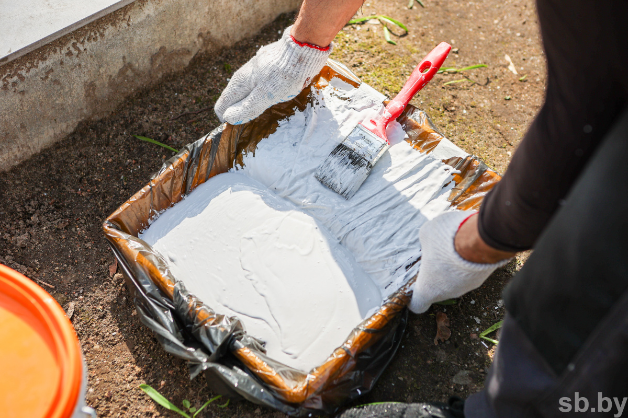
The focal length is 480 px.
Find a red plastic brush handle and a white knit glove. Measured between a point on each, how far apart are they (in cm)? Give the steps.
Red plastic brush handle: pixel (411, 88), depth ~ 57.6 cm
White knit glove: pixel (270, 79), depth ~ 54.9 cm
Offset across the image ~ 16.7 cm
Depth offset = 57.6 - 54.9 = 2.7 cm
Distance = sqrt(offset across the image**2 + depth offset**2) = sqrt(16.7**2 + 2.7**2) = 16.9 cm
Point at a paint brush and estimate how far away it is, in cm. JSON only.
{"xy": [374, 134], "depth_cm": 55.4}
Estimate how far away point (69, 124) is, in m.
0.597
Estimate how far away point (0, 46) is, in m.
0.507
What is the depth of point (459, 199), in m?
0.556
